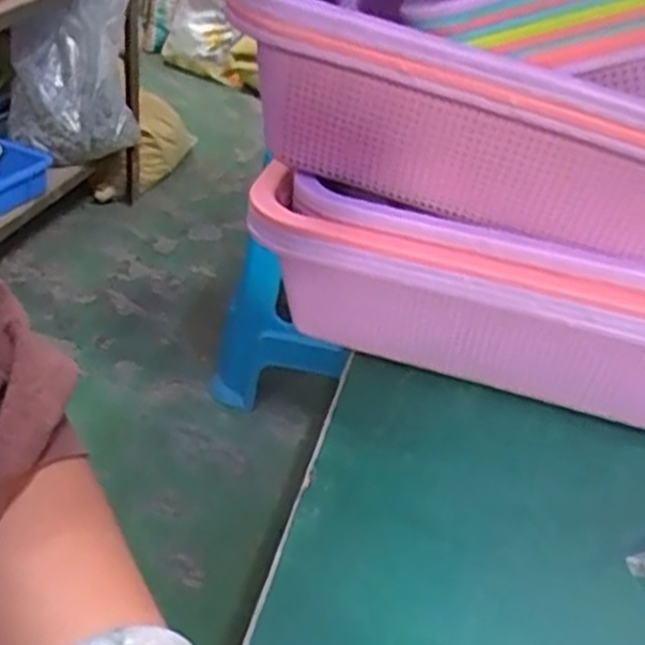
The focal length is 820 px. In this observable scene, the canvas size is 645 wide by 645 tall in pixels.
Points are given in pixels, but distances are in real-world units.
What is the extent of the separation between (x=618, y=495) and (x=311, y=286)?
0.638 ft

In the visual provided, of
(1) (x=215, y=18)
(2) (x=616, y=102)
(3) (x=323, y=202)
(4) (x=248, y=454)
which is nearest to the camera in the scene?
(2) (x=616, y=102)

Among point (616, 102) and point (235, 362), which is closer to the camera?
point (616, 102)

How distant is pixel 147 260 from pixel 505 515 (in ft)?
5.521

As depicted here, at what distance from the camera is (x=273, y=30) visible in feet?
1.225

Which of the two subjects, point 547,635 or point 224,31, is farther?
point 224,31

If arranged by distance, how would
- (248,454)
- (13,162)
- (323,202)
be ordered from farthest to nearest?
1. (13,162)
2. (248,454)
3. (323,202)

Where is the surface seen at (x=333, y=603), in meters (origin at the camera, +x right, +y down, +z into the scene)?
(0.005, 0.119, 0.342)

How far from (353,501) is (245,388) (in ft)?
3.778

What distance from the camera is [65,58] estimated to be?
1746mm

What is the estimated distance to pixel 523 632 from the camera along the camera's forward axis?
34.5cm

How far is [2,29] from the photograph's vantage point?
6.424ft

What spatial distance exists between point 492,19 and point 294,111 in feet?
0.340

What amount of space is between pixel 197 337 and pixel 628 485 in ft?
4.387

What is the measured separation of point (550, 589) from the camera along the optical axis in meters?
0.364

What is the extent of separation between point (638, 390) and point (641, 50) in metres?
0.171

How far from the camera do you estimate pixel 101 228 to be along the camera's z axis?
2.085 meters

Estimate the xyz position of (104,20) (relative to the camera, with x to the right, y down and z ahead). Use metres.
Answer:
(-0.469, -0.648, 1.764)

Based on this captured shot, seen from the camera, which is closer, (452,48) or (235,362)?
(452,48)

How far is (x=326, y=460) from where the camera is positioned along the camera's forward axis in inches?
16.12

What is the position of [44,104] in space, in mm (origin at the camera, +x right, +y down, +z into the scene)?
(-596, -467, 1748)

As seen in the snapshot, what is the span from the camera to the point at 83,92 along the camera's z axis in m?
1.789

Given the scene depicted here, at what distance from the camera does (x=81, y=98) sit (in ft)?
5.814
